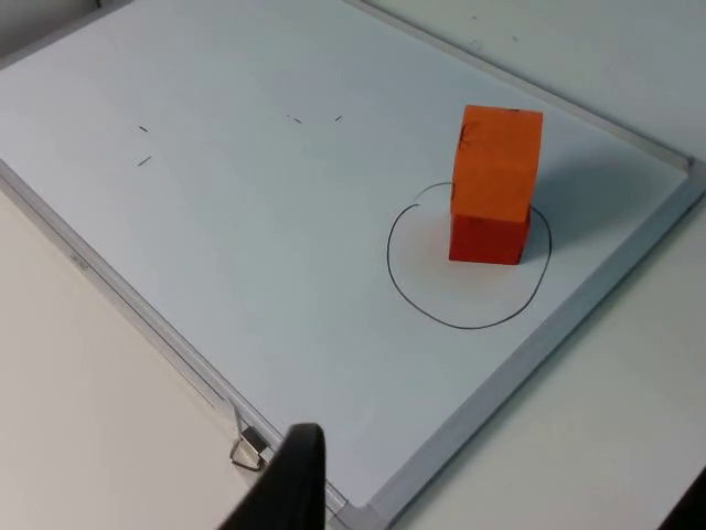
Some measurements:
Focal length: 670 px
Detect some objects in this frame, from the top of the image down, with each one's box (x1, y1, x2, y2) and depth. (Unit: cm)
whiteboard: [0, 0, 702, 521], 56.0 cm
orange block: [449, 106, 543, 264], 41.2 cm
red block: [449, 214, 530, 265], 46.1 cm

